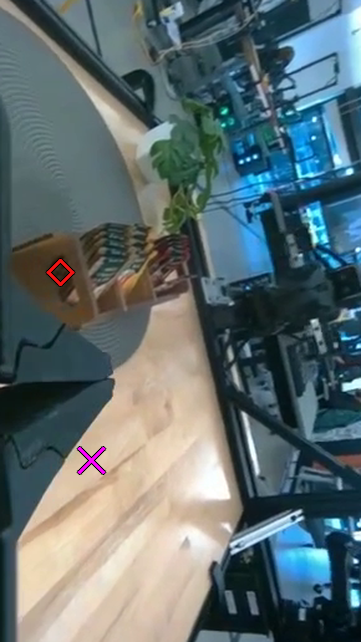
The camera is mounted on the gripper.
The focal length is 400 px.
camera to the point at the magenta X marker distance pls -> 369 mm.
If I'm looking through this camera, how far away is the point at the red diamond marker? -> 323 mm.
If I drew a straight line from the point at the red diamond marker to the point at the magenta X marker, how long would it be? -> 176 mm.
